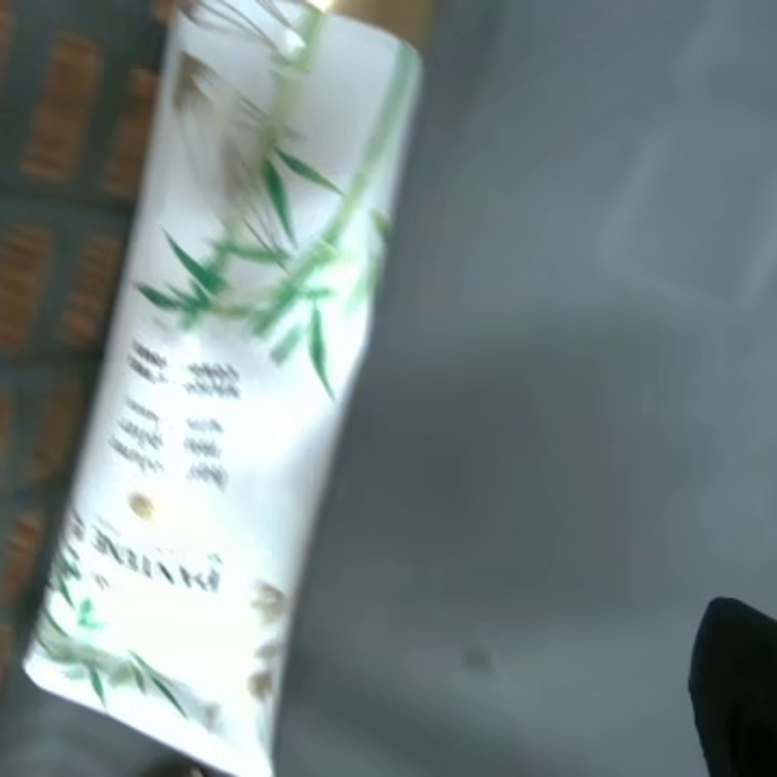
If I want the jaws centered on the white Pantene tube at (290, 78) vertically in the wrist view, how far up or down do I go? Roughly is fine. Reply in plain English. Answer: In the gripper's frame, the white Pantene tube at (290, 78) sits relative to its pointing line, up or down, at 0.07 metres up.
how far is the white Pantene tube at (290, 78) in front of gripper along the direction its pointing
Roughly is fine. Reply in plain English. Answer: The approach-axis offset between the TCP and the white Pantene tube at (290, 78) is 0.06 metres.
